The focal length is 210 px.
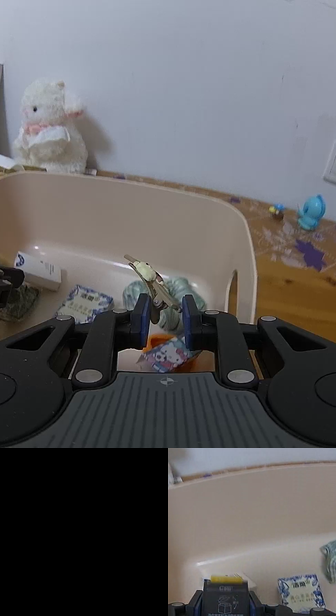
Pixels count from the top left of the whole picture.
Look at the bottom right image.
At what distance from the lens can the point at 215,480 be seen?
21.0 cm

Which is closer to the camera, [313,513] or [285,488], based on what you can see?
[285,488]

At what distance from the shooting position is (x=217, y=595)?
0.131 meters

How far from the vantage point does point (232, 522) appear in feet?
0.809

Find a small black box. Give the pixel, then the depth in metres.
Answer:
(225, 606), 0.125 metres

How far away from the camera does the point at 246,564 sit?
0.267m

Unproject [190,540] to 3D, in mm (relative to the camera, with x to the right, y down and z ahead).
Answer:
(-74, 10, 246)

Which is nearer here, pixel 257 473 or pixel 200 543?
pixel 257 473

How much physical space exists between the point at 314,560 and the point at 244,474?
142 mm

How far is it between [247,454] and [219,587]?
0.408m

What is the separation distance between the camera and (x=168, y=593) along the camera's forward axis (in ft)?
0.676

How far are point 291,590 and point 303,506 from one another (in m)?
0.104

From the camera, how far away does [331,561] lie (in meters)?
0.219

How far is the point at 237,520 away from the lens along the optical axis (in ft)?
0.810

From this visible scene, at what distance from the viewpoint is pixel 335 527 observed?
28.4 cm

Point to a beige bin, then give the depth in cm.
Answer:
[225, 513], 23.7 cm

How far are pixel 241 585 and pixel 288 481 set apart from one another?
0.139 meters

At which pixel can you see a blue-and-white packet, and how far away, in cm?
[301, 594], 20.8 cm

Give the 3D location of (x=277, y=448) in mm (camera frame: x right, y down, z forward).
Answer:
(66, -203, 479)
